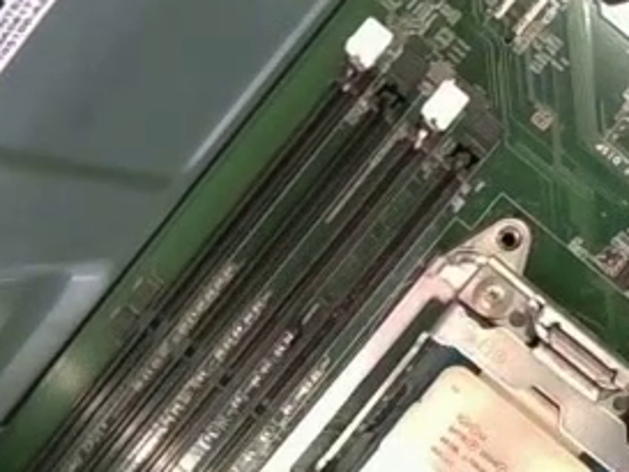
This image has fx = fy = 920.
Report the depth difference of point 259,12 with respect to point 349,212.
-2.9 centimetres.
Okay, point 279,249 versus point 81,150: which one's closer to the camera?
Point 81,150.
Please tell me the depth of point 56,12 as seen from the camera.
11.2 centimetres.
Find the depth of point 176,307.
21.0 centimetres.
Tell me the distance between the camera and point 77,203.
16.5 centimetres.
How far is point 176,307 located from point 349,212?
4.5 centimetres.
